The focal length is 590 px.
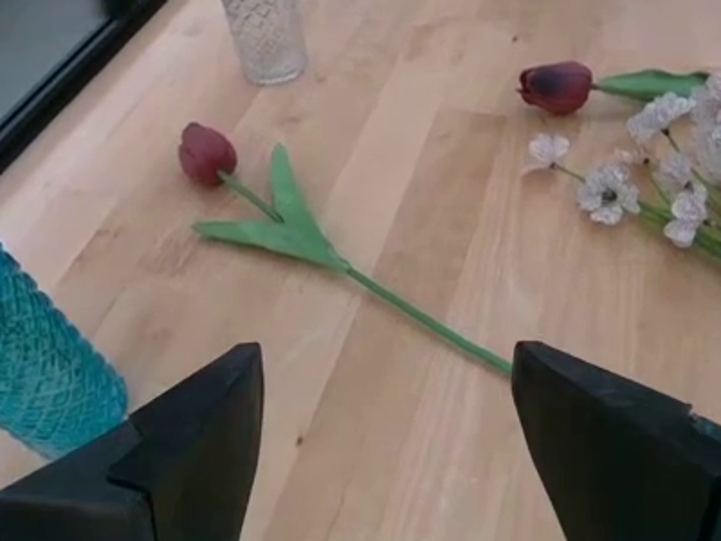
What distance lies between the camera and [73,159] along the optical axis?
1.394 ft

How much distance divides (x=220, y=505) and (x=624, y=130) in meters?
0.38

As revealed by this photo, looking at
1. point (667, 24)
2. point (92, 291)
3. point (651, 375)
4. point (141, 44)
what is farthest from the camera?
point (141, 44)

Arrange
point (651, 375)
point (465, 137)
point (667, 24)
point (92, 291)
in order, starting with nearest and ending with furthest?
point (651, 375), point (92, 291), point (465, 137), point (667, 24)

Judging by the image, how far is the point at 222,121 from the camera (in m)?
0.43

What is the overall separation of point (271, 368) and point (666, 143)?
247mm

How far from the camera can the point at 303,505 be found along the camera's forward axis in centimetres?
25.7

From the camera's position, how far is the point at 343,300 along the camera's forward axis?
12.74 inches

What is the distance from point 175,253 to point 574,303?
232 mm

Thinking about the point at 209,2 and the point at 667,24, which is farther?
the point at 209,2

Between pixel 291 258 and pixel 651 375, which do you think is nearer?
pixel 651 375

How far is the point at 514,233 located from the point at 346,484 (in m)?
0.17

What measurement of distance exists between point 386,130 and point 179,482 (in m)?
0.37

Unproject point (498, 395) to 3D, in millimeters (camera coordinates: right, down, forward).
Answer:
(65, 60, 282)

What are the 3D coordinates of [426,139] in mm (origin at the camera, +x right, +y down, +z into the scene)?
(44, -88, 399)

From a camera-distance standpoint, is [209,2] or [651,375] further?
[209,2]

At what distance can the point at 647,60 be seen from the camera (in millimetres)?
429

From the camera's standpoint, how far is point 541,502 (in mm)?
250

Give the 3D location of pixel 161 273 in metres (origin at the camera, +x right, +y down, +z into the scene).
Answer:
(-0.121, 0.002, 0.348)

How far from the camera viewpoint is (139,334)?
1.057ft

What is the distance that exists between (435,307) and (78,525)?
0.28m

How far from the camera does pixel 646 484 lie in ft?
0.23

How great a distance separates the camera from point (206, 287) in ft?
1.11
